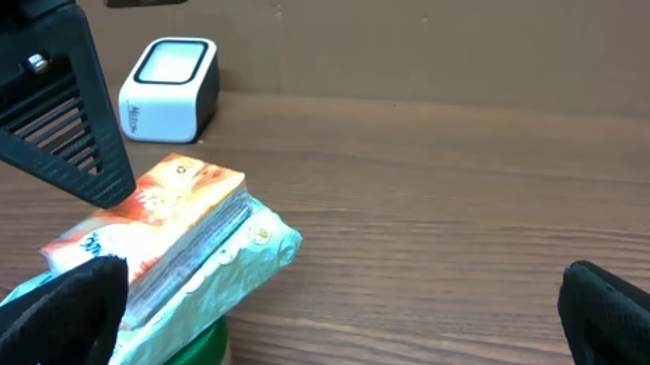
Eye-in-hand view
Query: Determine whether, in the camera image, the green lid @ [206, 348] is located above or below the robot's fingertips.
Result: Below.
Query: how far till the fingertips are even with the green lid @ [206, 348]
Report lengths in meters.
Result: 0.065 m.
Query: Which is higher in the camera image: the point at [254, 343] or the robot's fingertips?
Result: The robot's fingertips.
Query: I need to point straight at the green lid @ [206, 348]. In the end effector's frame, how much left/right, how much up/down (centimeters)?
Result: Left: 6.1 cm / down: 10.3 cm.
